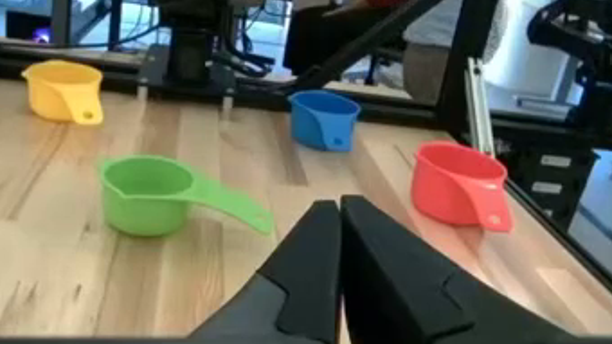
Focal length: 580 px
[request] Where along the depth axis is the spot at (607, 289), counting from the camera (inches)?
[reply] 19.8 inches
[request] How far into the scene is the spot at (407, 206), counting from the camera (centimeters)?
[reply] 57.9 centimeters
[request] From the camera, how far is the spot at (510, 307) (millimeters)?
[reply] 67 millimeters
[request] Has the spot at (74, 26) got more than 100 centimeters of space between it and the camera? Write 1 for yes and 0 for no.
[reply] 1
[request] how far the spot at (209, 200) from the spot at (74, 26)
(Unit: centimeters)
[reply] 203.9 centimeters
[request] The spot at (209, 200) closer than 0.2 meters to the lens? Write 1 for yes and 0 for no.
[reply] 0
